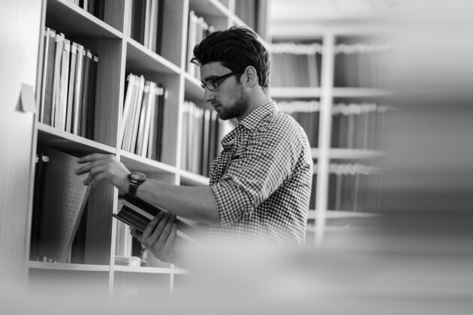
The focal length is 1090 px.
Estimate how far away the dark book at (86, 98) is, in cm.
342.1
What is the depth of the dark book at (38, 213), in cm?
311.8
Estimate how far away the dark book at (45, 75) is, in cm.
315.4
